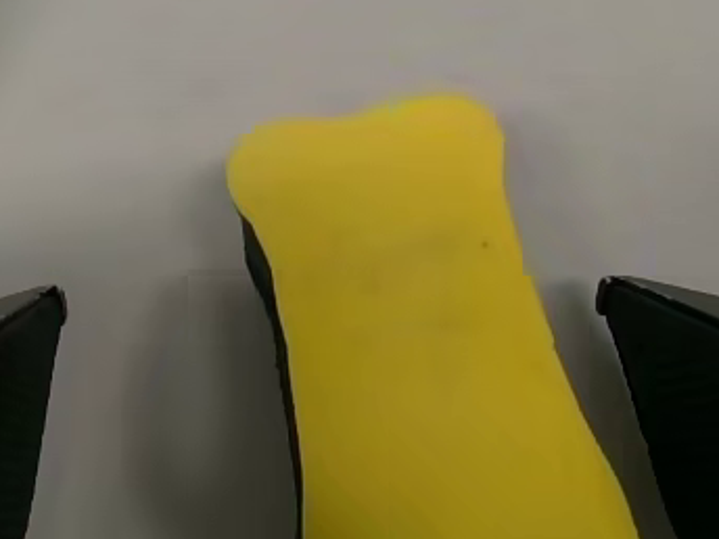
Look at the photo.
<question>Distance of the surface at <176, 209> from the lens? Answer in a sentence.</question>
<answer>The camera is 127 mm from the surface at <176, 209>.</answer>
<question>So is the surface at <19, 537> further from the camera than 200 mm, would you say? (Y/N)</question>
<answer>N</answer>
<question>From where this photo was taken, how far away is the yellow eraser seen at <423, 366>? Answer in a sentence.</question>
<answer>The yellow eraser seen at <423, 366> sits about 97 mm away.</answer>
<question>Give the 3D distance separating the yellow eraser seen at <423, 366> and the surface at <19, 537>. Tell me briefly.</question>
<answer>Roughly 48 mm.</answer>
<question>Estimate how far from the lens the surface at <373, 308> is. Tell me briefly.</question>
<answer>Close to 101 mm.</answer>
<question>Find the distance between the surface at <396, 306> and the camera. Tell me briefly.</question>
<answer>About 101 mm.</answer>
<question>Is distance camera to the surface at <17, 423> smaller than 200 mm? (Y/N)</question>
<answer>Y</answer>
